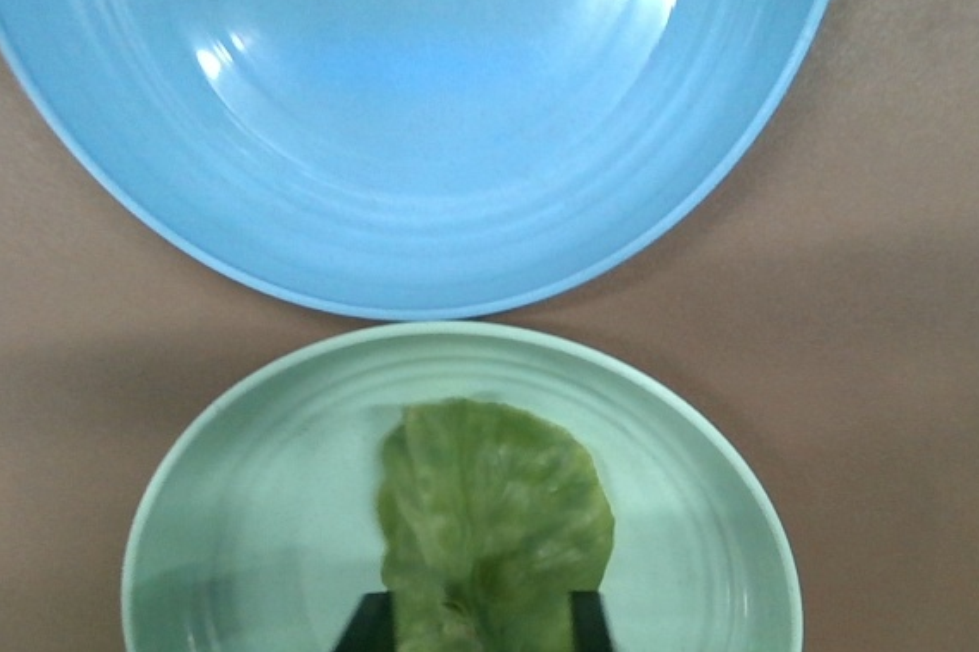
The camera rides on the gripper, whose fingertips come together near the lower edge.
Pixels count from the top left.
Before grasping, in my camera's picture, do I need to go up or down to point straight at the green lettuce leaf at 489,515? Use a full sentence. To line up on the green lettuce leaf at 489,515, the camera view shows the gripper should go up.
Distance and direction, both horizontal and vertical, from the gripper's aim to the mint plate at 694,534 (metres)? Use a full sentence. Depth aside, aligning with the mint plate at 694,534 needs a move of 0.062 metres to the right and 0.009 metres up.
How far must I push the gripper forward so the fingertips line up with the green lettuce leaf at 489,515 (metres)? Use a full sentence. To be level with the green lettuce leaf at 489,515, the gripper must still advance 0.025 metres.
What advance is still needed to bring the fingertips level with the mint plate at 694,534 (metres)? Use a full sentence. The remaining forward travel before the fingers are even with the mint plate at 694,534 is 0.036 metres.
